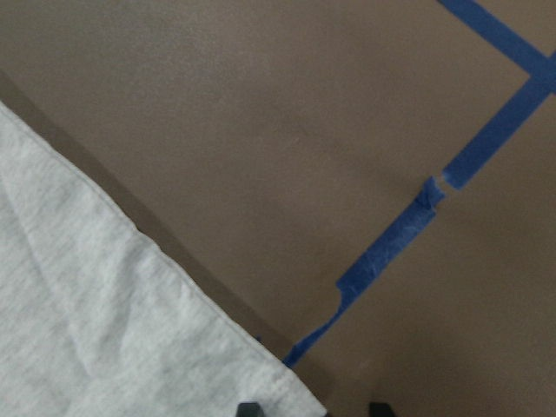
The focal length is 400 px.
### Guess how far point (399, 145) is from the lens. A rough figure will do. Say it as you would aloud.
Sixteen centimetres

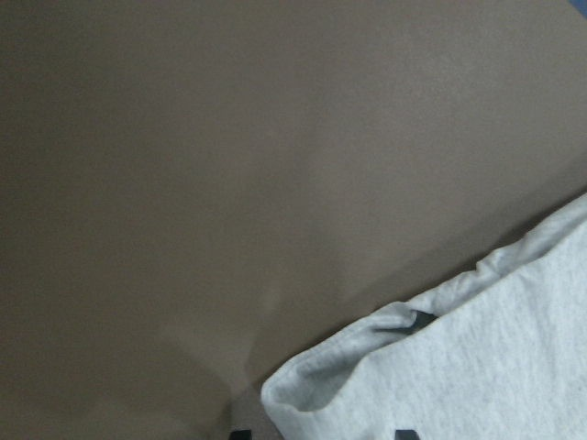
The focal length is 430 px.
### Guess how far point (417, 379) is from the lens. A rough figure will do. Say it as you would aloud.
Eighteen centimetres

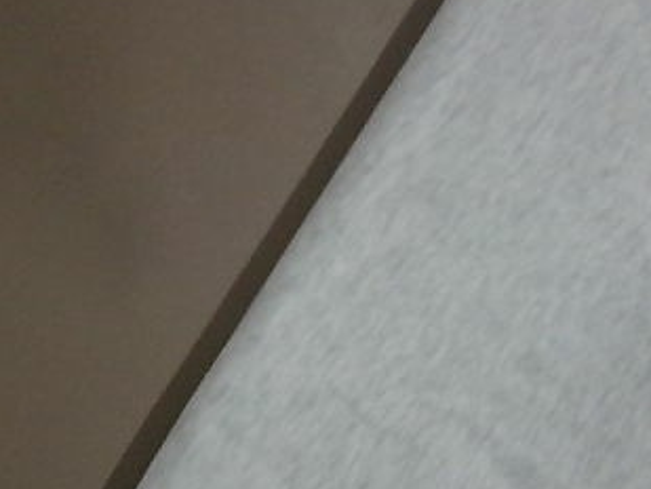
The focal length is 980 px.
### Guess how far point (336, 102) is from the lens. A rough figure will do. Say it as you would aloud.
Twenty-six centimetres

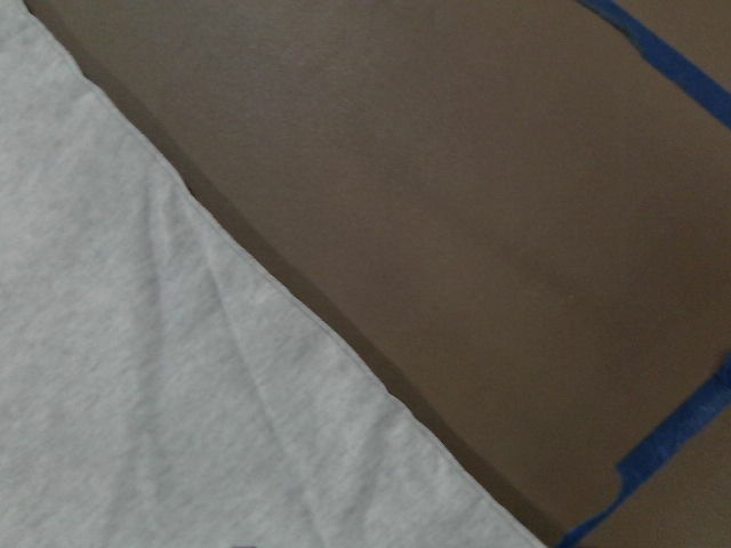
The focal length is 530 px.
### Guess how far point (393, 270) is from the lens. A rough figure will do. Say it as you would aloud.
Nineteen centimetres

